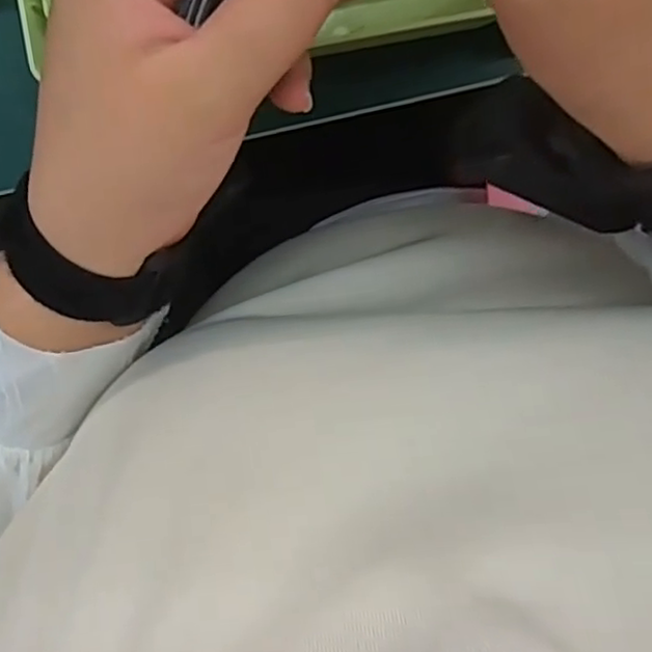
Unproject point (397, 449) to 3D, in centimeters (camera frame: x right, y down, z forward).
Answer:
(1.8, 3.6, 22.1)

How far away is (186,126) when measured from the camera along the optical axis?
0.181 meters

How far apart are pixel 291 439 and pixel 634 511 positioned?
9.0 cm

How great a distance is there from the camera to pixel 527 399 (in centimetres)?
23.1

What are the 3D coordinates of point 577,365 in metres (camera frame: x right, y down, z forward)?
(0.073, 0.011, 0.240)

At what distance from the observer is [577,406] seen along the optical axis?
0.747 ft

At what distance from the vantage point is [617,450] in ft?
0.713

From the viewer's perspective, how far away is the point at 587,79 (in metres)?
0.194

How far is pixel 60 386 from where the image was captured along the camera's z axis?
0.246 meters

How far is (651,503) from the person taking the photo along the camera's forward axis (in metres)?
0.206

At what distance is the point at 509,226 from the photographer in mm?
340

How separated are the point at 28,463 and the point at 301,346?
4.56 inches

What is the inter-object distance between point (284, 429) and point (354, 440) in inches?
0.85

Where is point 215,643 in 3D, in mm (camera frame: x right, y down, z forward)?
(-30, 80, 180)

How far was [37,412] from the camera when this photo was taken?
0.822ft
